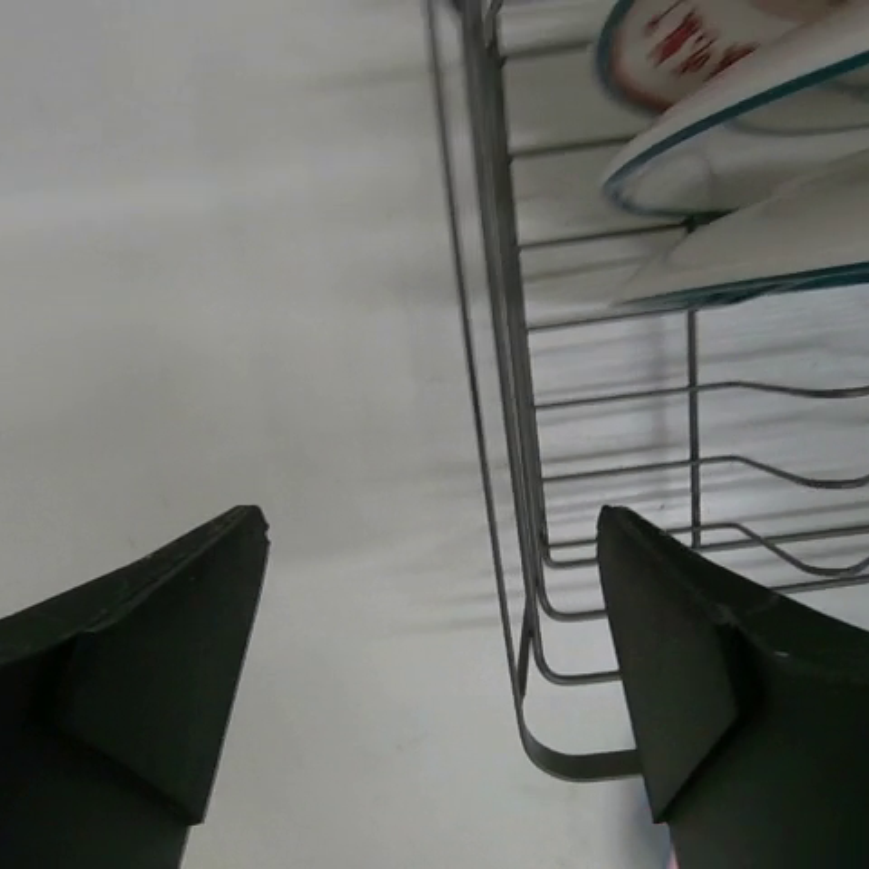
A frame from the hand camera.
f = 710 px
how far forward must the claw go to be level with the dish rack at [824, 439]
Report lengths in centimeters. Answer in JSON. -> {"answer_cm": 10.9}
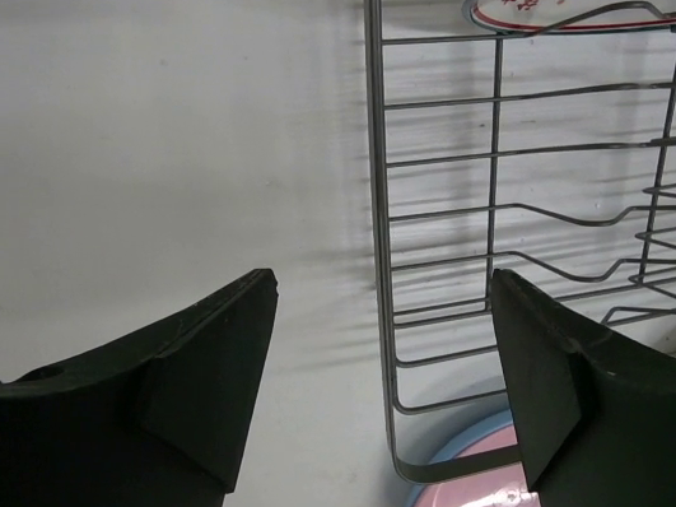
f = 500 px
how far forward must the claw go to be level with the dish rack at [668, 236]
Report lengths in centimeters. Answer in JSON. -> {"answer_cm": 13.5}
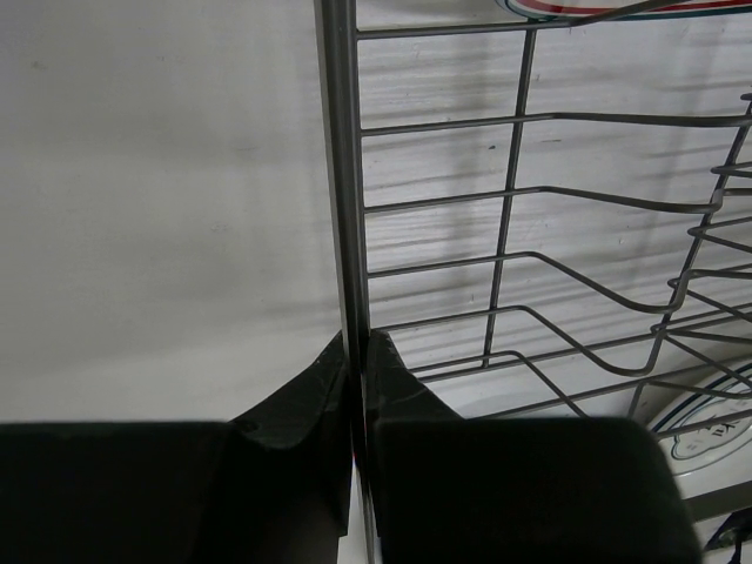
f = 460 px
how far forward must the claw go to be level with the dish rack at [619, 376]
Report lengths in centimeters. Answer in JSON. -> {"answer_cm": 7.5}
